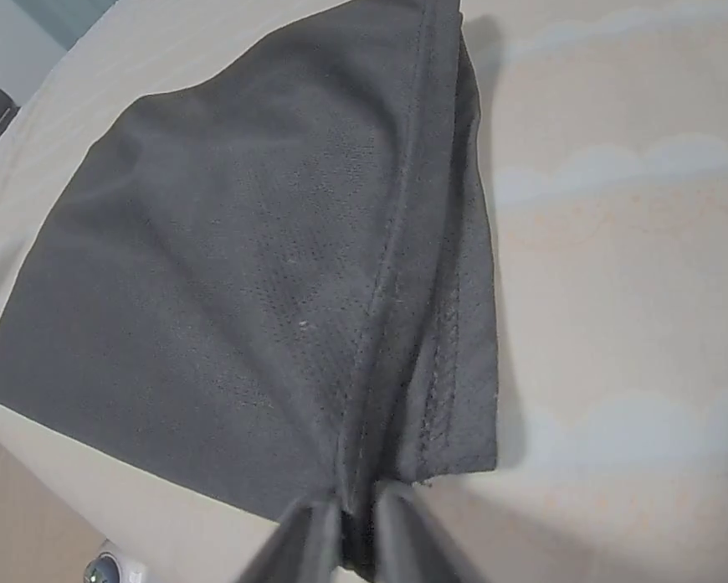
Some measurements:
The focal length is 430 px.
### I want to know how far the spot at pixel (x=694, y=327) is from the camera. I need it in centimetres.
9.0 cm

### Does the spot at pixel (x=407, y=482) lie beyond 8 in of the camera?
No

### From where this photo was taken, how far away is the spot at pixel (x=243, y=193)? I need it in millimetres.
188 mm

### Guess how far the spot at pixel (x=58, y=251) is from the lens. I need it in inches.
10.3 in

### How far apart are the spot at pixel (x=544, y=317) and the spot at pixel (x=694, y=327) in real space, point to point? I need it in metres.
0.037 m

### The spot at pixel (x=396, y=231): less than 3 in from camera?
No

